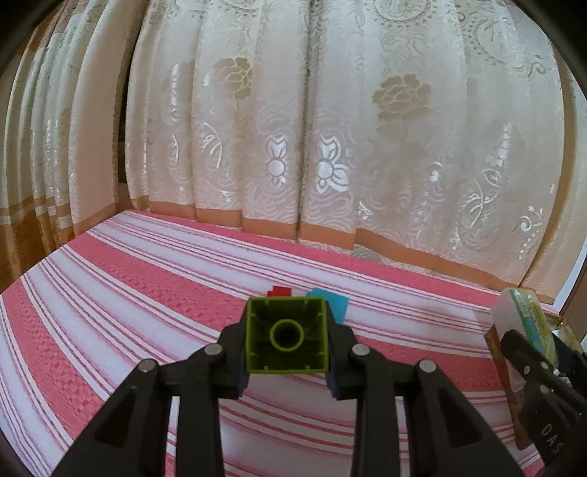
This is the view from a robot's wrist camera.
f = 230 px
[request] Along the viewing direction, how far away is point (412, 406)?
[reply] 2.1 in
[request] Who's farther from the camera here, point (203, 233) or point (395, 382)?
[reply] Point (203, 233)
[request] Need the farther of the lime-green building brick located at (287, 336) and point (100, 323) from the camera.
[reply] Point (100, 323)
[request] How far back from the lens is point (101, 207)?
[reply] 13.5 in
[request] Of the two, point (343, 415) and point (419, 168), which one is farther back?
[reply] Point (419, 168)
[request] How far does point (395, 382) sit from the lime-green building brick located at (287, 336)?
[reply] 1.9 in
